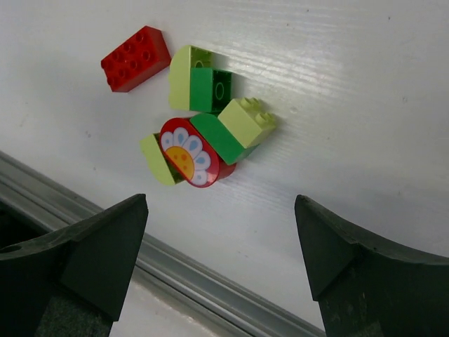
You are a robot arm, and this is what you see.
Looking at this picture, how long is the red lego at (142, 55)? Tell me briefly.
Looks like 64 mm.

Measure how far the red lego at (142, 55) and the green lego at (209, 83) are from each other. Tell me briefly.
About 75 mm.

